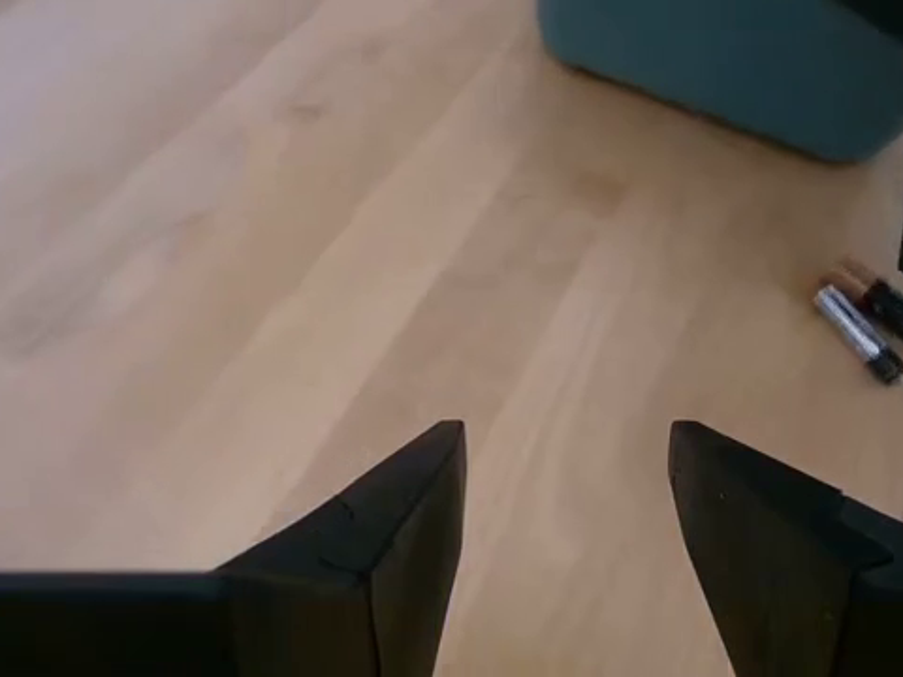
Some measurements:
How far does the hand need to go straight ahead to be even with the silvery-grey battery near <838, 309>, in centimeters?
12.9 cm.

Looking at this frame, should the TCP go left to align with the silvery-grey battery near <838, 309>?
no

